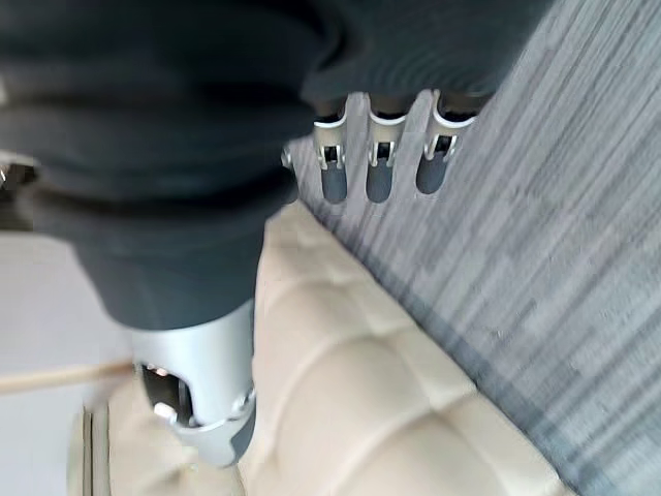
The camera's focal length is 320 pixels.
The image puts point column 633, row 302 at a depth of 558 mm.
Point column 508, row 56 is at a depth of 75 mm.
The depth of point column 532, row 379 is 695 mm.
From the lens, point column 584, row 42 is about 588 mm away.
